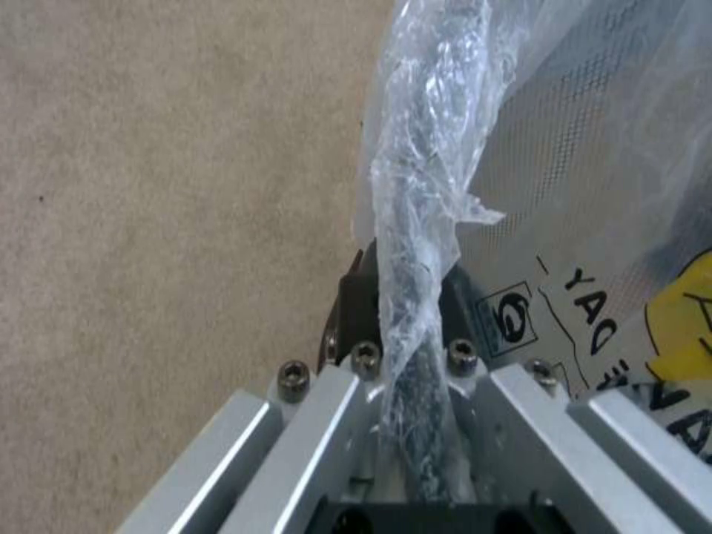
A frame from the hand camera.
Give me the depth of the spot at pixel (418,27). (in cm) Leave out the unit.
11
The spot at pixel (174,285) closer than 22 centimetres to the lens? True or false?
false
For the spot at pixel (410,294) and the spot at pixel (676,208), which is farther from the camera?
spot at pixel (676,208)
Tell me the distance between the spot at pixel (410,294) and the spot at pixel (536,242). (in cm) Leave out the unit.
17
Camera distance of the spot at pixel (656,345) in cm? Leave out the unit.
21
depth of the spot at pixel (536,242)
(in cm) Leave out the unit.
24
